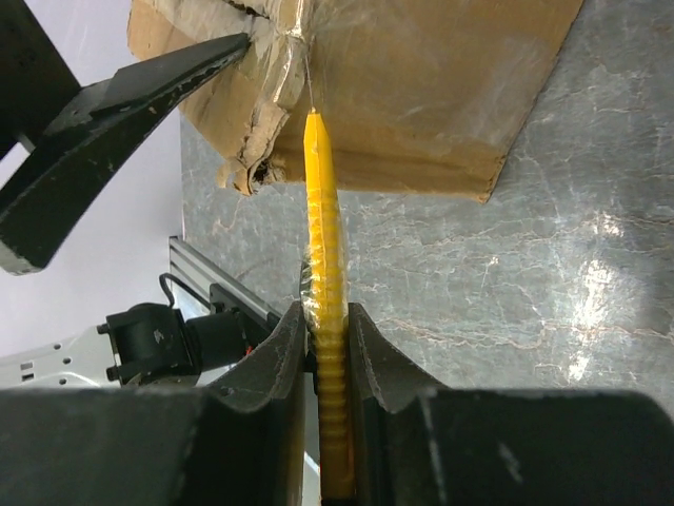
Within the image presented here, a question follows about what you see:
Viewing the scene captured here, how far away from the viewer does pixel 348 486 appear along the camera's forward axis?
0.092m

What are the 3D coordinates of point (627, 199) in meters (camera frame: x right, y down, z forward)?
(0.125, -0.023, 0.174)

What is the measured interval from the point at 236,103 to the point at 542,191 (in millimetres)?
150

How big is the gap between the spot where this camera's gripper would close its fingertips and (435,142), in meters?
0.094

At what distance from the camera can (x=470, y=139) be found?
0.646 ft

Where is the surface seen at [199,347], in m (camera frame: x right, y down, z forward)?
(-0.145, 0.100, 0.440)

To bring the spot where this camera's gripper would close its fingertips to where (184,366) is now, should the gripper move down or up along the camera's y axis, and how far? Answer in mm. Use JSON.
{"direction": "down", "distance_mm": 93}

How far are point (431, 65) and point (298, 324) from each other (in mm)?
121

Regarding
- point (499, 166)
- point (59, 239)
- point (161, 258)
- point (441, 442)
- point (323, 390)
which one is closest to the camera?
point (441, 442)

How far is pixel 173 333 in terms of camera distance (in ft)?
1.374

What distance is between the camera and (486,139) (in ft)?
0.659

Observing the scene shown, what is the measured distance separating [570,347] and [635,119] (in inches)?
4.19

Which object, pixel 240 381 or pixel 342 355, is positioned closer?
pixel 240 381

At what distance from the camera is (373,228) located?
0.303m

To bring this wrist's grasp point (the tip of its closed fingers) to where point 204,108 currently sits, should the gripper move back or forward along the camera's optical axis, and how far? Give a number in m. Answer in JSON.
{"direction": "forward", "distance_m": 0.034}

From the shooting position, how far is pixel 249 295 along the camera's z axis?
488 millimetres

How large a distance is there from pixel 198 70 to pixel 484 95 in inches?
4.93

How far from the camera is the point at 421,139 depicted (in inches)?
7.18

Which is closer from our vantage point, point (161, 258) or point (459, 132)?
point (459, 132)

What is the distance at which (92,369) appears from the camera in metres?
0.373

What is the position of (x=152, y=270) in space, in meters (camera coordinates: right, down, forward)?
(-0.324, 0.029, 0.726)

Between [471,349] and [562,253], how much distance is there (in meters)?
0.081

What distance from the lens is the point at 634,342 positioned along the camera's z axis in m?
0.178

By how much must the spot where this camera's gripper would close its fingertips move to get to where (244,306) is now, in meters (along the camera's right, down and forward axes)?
(-0.105, 0.041, 0.341)

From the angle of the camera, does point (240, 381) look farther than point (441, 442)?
Yes

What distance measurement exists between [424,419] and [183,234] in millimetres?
684

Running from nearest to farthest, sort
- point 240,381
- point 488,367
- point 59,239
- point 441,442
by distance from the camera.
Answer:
point 441,442, point 240,381, point 59,239, point 488,367
